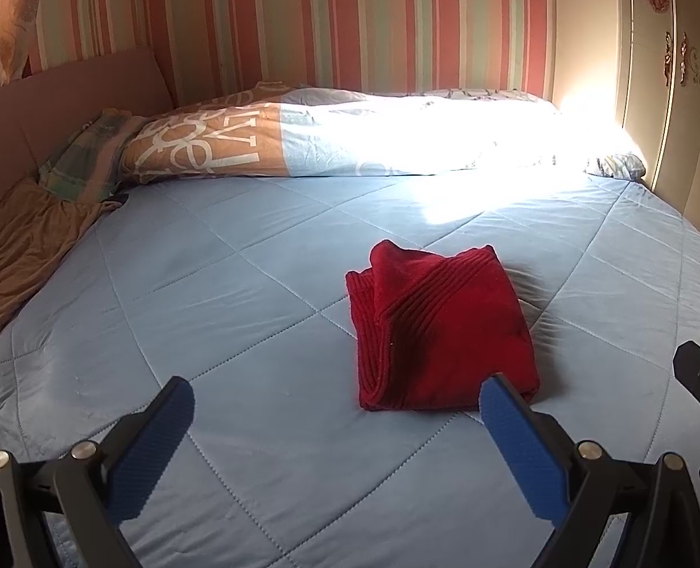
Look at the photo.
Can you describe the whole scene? A folded red garment lies on a bed with a light blue quilted cover, between the two blue-padded fingers of a gripper. Patterned bedding is gathered along the far side of the bed, in front of a striped wall. Bright light falls across part of the bedding, and a pale cabinet stands at the right.
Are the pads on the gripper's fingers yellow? No, they are blue.
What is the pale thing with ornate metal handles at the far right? It is a cabinet or wardrobe with cream-coloured doors.
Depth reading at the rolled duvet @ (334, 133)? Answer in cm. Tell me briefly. Around 88.3 cm.
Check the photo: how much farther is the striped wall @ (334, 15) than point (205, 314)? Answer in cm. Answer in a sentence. My estimate is 85.9 cm.
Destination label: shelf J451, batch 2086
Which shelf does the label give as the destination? Shelf J451
